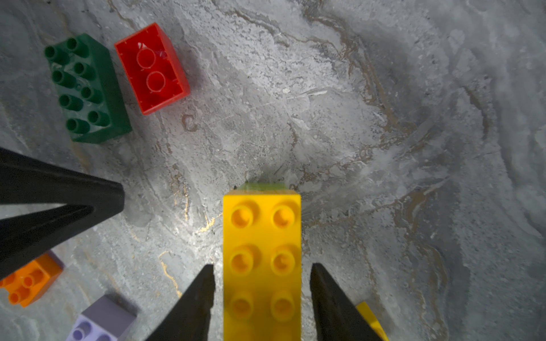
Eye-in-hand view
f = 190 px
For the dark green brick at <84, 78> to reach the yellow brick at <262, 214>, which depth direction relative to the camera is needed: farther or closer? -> Closer
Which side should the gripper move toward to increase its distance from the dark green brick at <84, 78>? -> Right
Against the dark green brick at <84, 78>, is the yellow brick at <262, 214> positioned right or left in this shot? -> Right
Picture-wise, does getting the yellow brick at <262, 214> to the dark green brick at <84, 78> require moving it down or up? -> Up
